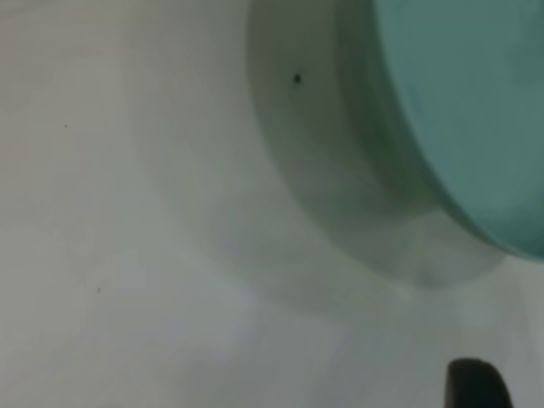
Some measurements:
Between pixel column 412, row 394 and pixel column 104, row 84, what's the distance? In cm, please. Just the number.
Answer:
19.4
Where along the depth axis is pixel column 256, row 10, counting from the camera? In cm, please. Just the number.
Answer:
38.5
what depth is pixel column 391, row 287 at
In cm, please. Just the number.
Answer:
38.4
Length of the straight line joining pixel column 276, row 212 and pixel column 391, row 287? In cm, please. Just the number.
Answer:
6.9
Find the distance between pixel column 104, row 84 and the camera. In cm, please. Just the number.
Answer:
33.7
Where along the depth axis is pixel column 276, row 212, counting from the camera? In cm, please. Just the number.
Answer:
36.2
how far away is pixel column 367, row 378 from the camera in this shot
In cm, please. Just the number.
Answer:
36.4
